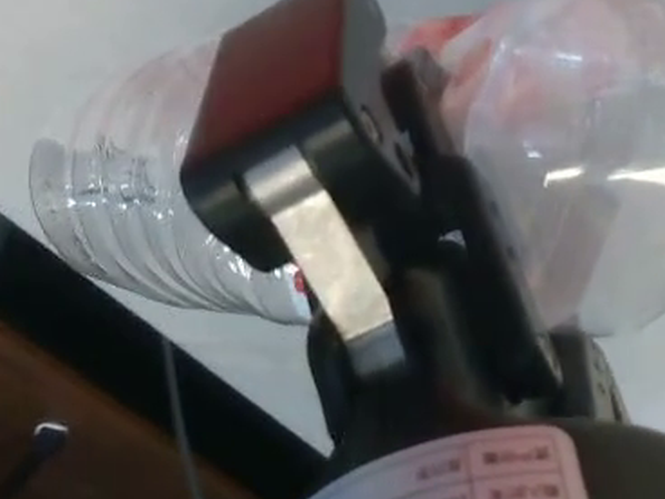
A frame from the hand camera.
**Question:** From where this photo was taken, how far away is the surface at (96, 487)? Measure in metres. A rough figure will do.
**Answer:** 1.16 metres

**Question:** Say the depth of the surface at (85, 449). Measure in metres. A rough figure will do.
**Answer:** 1.07 metres

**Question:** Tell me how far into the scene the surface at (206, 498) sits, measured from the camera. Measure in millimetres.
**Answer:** 1124 millimetres

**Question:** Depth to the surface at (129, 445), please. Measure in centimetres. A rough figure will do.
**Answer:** 104 centimetres

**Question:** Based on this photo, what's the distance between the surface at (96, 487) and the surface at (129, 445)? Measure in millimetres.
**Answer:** 151 millimetres

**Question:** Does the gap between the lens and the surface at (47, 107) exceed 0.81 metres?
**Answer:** no

